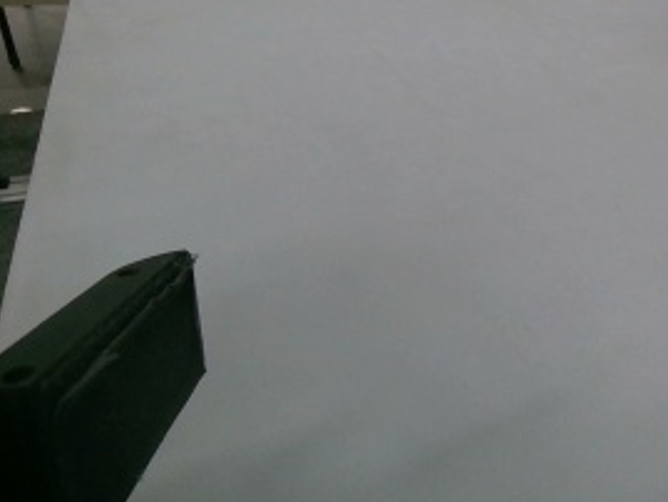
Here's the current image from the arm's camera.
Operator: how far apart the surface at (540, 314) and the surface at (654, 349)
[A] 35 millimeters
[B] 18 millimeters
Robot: [A] 35 millimeters
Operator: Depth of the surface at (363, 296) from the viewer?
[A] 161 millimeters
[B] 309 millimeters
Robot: [A] 161 millimeters
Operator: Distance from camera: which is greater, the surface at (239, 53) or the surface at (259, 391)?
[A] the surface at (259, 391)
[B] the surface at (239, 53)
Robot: [B] the surface at (239, 53)
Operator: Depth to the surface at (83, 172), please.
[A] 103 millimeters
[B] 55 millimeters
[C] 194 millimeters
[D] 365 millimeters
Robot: [C] 194 millimeters
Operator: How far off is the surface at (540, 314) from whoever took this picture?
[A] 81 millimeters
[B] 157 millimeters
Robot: [B] 157 millimeters
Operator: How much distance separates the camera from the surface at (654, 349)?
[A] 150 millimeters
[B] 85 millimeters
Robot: [A] 150 millimeters
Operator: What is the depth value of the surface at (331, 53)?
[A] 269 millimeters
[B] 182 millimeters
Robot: [A] 269 millimeters
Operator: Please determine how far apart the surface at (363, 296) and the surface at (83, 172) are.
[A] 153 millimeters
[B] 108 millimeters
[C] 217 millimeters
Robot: [B] 108 millimeters
